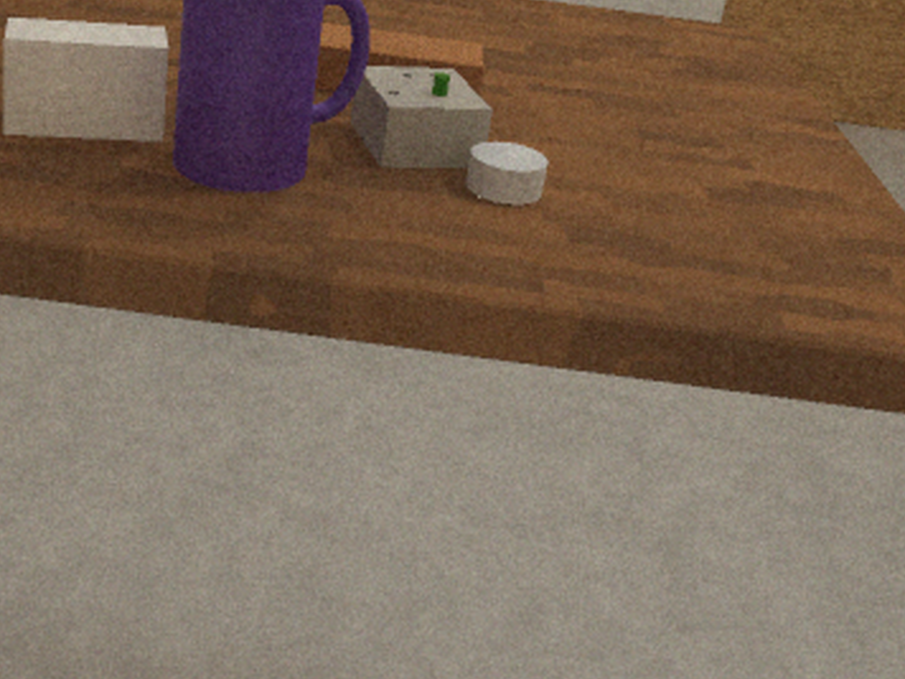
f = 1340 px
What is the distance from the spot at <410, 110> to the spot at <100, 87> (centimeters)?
16 cm.
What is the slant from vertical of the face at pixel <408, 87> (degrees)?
90°.
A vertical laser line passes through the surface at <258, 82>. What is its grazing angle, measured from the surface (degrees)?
0°.
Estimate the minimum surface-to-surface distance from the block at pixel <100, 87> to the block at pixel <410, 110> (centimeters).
11 cm.
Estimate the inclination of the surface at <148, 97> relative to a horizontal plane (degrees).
90°.
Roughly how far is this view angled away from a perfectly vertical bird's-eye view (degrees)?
62°.
